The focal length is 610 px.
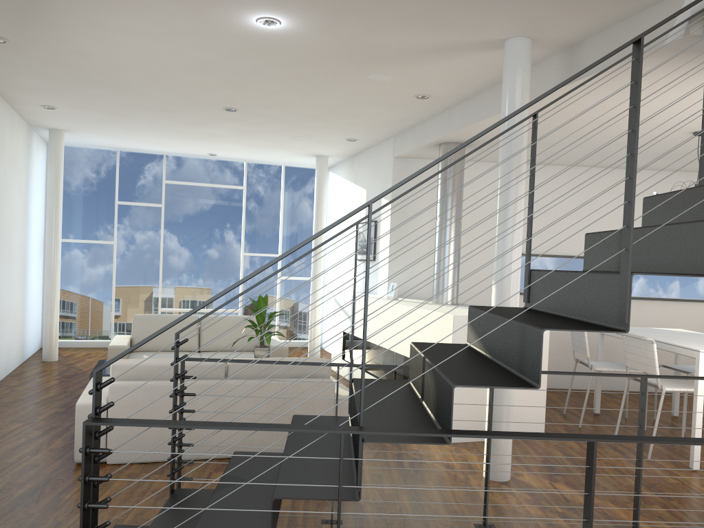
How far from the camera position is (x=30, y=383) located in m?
5.27

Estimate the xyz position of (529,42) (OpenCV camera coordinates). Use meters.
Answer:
(0.96, -1.27, 3.28)

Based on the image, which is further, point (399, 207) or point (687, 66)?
point (399, 207)

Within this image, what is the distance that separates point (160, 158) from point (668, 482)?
6.47m

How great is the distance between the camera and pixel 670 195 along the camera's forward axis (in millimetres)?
2419

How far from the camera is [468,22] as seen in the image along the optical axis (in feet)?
10.1

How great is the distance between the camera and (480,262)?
5987mm

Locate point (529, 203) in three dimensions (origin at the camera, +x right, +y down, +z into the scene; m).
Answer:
(0.76, -0.33, 2.60)

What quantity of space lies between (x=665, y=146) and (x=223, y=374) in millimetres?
3885

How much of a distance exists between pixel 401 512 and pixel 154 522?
3.77 feet

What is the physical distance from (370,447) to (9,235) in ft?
12.7

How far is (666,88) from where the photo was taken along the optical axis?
3.38 m

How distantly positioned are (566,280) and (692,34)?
1.34 metres

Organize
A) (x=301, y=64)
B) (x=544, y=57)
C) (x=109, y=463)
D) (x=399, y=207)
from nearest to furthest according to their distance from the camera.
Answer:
(x=109, y=463)
(x=544, y=57)
(x=301, y=64)
(x=399, y=207)

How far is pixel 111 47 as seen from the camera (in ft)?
12.1

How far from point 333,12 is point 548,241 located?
3713 millimetres

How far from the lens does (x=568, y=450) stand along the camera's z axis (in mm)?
3961

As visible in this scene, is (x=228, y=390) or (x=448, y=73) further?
(x=448, y=73)

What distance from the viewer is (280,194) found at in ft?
26.6

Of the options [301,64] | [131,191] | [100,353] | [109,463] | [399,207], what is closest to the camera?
[109,463]

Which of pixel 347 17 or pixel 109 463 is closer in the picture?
pixel 347 17

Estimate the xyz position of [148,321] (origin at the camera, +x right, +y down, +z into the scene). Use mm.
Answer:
(-1994, 406, 5963)

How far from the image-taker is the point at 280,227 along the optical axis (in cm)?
808
